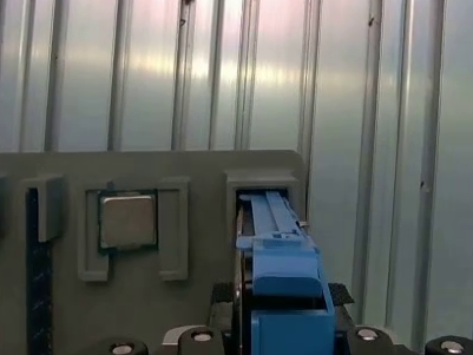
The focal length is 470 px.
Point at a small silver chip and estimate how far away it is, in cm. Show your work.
Pixel: (127, 214)
Endpoints: (100, 221), (155, 221)
Apparent span = 155 − 100 = 55 px
Physical span ≈ 3.1 cm
Distance from the camera = focal length × physical span ÷ apparent span = 470 × 3.1 ÷ 55 = 26.5 cm
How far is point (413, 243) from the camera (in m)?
0.297
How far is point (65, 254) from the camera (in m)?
0.284
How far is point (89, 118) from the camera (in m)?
0.294
